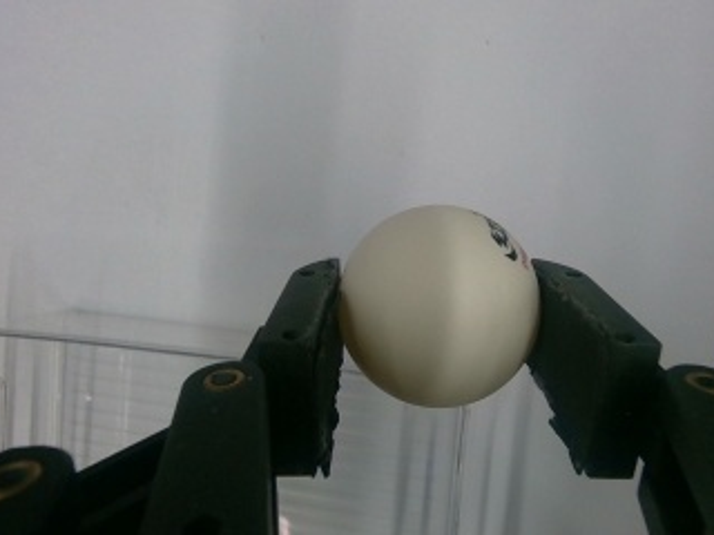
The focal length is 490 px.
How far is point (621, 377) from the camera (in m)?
0.06
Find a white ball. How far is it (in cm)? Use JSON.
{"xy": [440, 297], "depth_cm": 7.2}
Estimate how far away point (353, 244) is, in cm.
27.4
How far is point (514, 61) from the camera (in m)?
0.26
